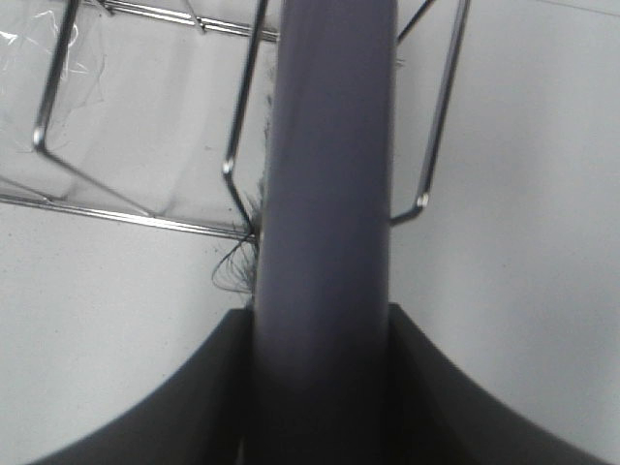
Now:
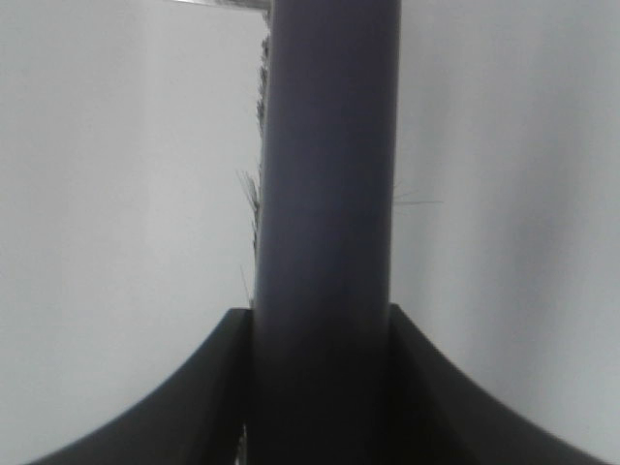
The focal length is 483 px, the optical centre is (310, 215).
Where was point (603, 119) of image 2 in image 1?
out of view
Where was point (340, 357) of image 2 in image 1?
moved
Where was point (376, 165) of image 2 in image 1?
moved
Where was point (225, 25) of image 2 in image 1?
[147, 250]
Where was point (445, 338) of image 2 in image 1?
out of view
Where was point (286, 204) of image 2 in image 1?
moved
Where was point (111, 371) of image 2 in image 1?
out of view
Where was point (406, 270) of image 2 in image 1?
out of view
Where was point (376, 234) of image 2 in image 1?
moved
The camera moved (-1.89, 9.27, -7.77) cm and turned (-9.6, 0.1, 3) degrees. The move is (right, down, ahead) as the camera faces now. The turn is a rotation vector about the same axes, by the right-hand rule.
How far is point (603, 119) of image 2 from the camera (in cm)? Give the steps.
In image 1: out of view, so can't triangulate
Estimated depth ~ 29.6 cm
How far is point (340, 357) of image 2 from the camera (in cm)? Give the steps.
In image 1: it moved, so can't triangulate
Estimated depth ~ 10.0 cm
